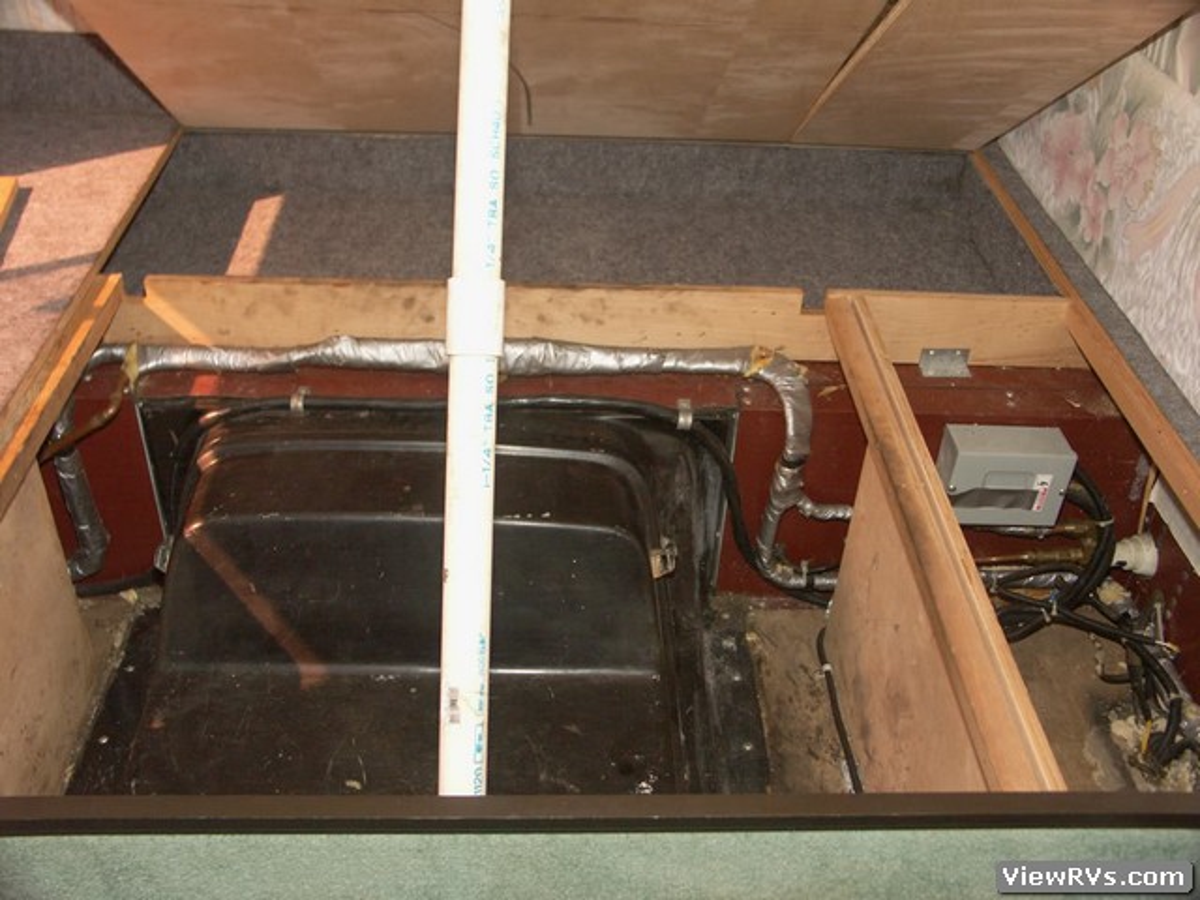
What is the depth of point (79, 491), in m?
1.812
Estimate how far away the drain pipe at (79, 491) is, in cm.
184.7
